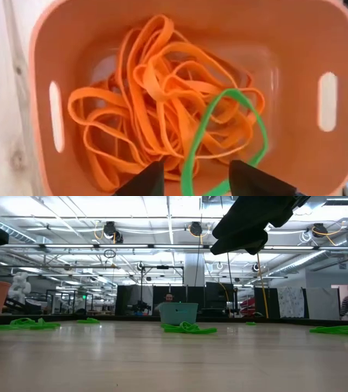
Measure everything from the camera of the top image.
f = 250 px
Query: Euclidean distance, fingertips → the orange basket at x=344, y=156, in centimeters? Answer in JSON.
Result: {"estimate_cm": 8.5}
